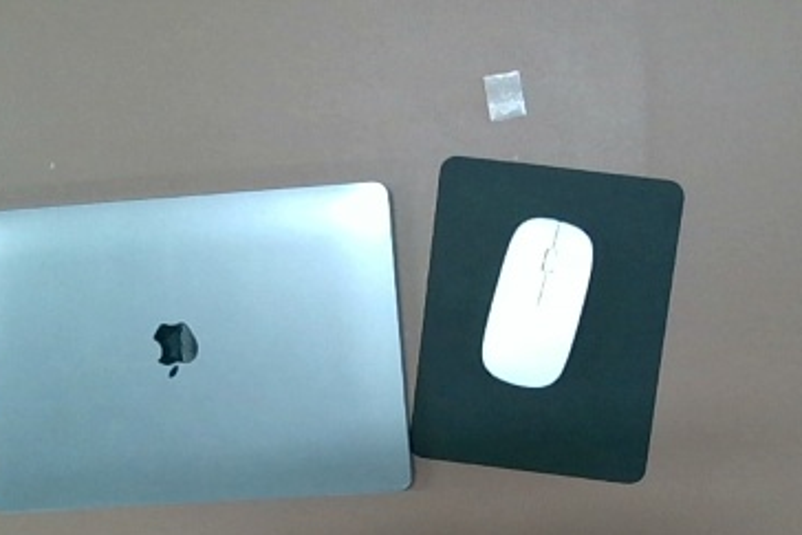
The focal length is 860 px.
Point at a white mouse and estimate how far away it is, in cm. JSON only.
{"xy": [536, 309], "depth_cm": 57.1}
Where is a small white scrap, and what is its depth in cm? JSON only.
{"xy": [505, 84], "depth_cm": 56.5}
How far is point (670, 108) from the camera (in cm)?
56.1
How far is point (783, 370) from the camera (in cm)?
57.3
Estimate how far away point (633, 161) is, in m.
0.565
